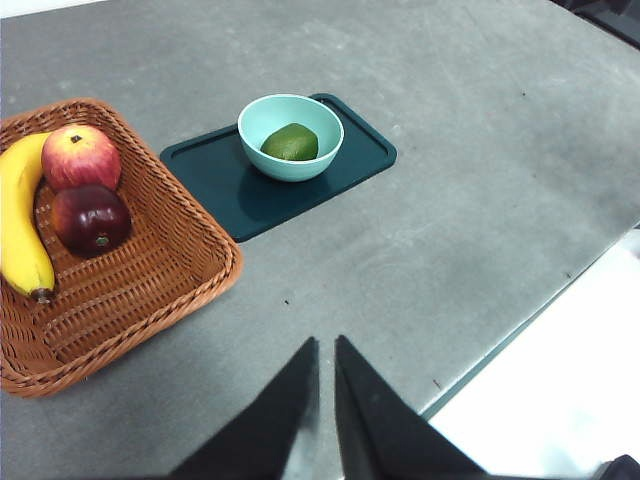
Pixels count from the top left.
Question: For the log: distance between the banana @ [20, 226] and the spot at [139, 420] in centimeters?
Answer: 20.0

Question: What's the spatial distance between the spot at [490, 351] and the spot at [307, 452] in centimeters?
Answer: 38.4

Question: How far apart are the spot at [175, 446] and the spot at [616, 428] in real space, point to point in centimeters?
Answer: 38.4

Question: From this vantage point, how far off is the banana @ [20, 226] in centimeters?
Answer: 39.9

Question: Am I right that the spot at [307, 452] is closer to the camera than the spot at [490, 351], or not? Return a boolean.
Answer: true

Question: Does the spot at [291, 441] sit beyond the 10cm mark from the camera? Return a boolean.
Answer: false

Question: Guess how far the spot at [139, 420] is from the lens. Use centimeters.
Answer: 36.0

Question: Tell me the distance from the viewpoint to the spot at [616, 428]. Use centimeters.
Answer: 41.3

